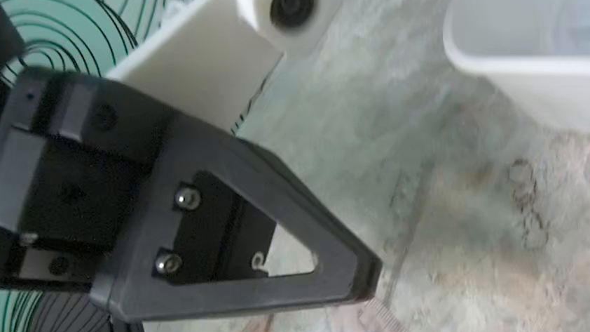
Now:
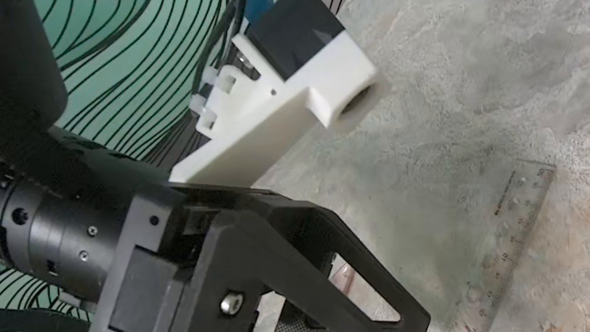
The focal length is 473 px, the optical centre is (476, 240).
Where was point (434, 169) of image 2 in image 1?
[342, 191]
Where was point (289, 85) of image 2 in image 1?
moved
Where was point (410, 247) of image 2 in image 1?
hidden
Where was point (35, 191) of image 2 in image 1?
moved
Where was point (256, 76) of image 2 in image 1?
moved
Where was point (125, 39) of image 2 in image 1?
hidden
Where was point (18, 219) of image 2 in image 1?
moved
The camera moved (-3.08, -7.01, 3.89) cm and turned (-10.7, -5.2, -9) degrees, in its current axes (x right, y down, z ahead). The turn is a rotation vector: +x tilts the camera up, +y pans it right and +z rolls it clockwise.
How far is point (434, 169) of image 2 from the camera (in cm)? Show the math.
Same point in image 1: (342, 191)
Lens distortion: small
With the camera's turn undone = (342, 191) rotated by (10.7, 5.2, 9) degrees = (399, 83)
Disparity in y = 83 - 169 = -86 px
Pixels from centre = 83 - 240 = -157 px
Depth = (focal length · move down - pixels from centre · move ahead) / disparity = (473 · (-7.01) - (-157) · 3.89) / (-86) = (-3315.73 - (-610.73)) / (-86) = -2705 / (-86) = 31.5 cm
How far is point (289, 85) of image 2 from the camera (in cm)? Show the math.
Same point in image 1: it moved, so can't triangulate
Depth by eye ≈ 18.4 cm
